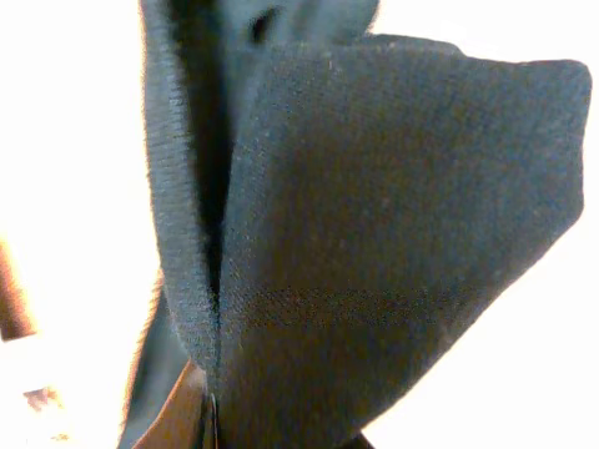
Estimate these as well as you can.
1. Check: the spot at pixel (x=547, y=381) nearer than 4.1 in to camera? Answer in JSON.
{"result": false}
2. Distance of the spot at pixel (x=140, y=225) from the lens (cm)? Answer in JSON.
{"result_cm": 29.5}
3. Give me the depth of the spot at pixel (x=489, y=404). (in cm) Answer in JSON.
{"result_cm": 24.4}
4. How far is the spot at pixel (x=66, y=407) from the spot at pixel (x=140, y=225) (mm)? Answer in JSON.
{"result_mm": 166}
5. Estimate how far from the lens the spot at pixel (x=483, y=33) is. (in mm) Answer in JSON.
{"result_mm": 228}
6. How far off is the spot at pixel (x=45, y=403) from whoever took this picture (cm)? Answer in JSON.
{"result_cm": 29.6}
